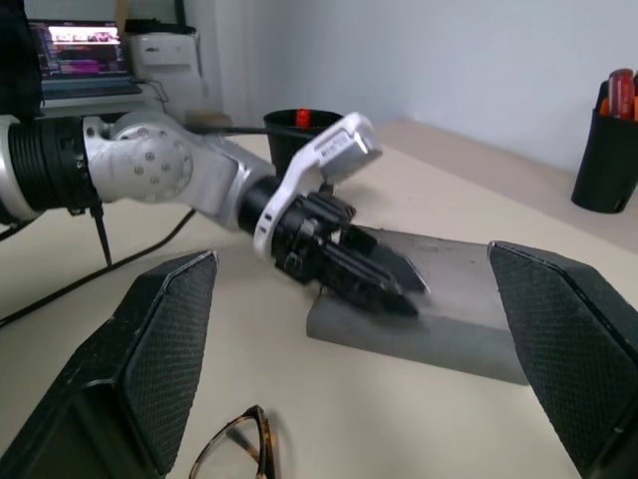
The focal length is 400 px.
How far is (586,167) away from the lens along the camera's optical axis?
0.494 m

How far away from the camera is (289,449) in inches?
8.45

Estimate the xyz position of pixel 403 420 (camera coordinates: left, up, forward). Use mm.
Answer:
(-52, -106, 230)

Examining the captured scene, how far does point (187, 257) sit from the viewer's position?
0.092m

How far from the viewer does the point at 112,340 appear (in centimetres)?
6.2

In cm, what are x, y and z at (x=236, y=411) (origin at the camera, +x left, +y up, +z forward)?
(4.6, -10.3, 23.5)

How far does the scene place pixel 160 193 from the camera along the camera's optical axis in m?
0.274

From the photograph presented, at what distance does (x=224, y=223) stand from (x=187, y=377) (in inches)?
9.23

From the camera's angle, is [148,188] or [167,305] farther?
[148,188]

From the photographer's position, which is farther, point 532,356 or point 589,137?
point 589,137

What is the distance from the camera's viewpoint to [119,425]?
59mm

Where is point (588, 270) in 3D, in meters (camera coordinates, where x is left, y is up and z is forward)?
(-0.052, -0.006, 0.074)

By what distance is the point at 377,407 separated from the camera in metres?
0.237

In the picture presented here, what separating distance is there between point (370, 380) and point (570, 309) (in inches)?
7.93

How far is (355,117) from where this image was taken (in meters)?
0.272

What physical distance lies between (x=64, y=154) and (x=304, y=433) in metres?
0.226

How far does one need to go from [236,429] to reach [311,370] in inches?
2.38

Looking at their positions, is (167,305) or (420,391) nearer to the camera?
(167,305)

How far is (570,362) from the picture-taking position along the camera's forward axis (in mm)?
69

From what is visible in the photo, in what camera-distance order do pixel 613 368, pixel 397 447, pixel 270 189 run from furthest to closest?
pixel 270 189 → pixel 397 447 → pixel 613 368

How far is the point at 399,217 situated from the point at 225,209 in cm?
23.3

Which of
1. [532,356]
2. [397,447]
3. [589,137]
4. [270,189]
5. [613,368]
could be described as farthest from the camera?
[589,137]

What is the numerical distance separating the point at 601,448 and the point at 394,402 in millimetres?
191
